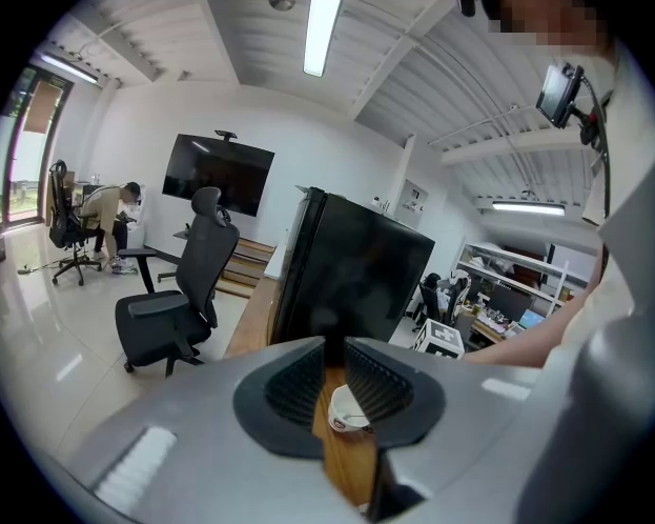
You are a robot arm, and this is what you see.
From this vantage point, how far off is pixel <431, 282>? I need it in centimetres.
about 211.6 centimetres
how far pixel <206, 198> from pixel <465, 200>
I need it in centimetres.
about 392.7 centimetres
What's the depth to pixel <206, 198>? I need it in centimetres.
about 67.0 centimetres
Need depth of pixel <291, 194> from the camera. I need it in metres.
about 1.868 metres
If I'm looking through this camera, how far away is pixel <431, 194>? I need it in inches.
about 81.9 inches
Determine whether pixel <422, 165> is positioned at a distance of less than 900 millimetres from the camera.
no
